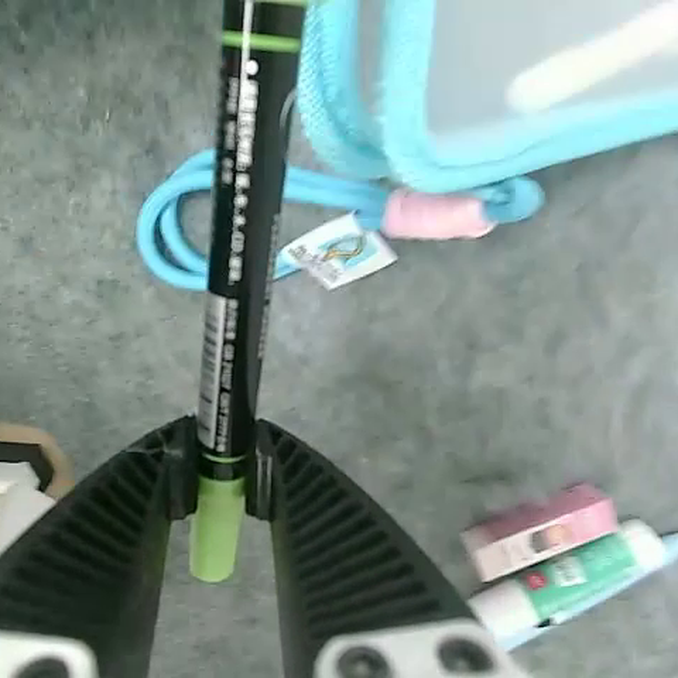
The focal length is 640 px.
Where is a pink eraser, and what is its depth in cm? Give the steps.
Position in the image: (538, 520)
Endpoints: (470, 557), (611, 499)
Size in pixels = √((611 - 470)² + (557 - 499)²) = 152 px
True size ≈ 6.3 cm
Distance = focal length × true size / size in pixels = 640 × 6.3 / 152 = 26.5 cm
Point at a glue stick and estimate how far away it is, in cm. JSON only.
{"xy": [567, 581], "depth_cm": 26.8}
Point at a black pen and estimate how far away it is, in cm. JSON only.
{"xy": [235, 213], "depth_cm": 10.4}
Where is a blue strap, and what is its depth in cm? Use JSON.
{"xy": [175, 226], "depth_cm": 21.8}
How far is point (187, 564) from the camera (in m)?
0.258
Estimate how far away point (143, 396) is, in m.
0.235
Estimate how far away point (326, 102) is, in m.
0.190
